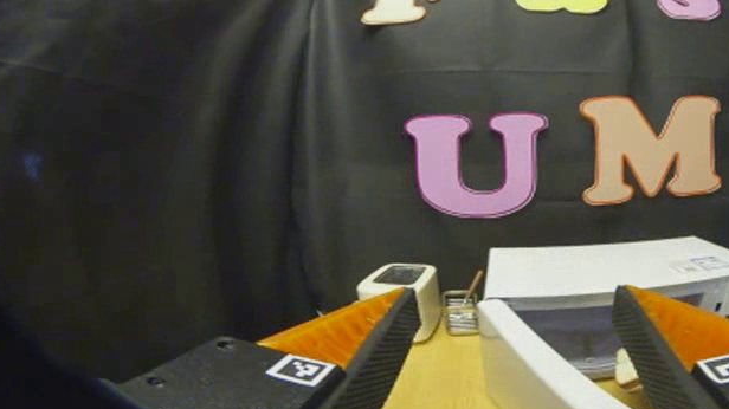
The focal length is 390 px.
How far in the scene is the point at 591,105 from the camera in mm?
687

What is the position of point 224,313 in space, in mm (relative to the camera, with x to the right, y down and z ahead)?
(-339, 278, 785)

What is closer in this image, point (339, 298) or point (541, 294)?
point (541, 294)

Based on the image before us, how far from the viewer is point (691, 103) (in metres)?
0.58

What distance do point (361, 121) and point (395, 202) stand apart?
0.24 m

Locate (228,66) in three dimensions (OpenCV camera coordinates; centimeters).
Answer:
(-33.1, -31.7, 76.6)

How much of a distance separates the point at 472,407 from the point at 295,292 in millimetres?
613

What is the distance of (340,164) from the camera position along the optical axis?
36.75 inches

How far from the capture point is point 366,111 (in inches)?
35.33

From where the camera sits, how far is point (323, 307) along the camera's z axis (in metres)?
1.02

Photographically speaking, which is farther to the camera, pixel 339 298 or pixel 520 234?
pixel 339 298

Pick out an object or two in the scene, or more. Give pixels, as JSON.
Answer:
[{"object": "open door", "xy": [553, 408]}]

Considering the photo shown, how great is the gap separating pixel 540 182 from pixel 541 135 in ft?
0.40

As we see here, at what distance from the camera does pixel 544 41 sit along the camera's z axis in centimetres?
71.8

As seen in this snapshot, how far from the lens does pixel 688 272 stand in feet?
1.17

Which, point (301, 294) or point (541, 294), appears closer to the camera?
point (541, 294)

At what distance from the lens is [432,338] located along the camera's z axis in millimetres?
726

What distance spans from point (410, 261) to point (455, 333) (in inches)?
9.65
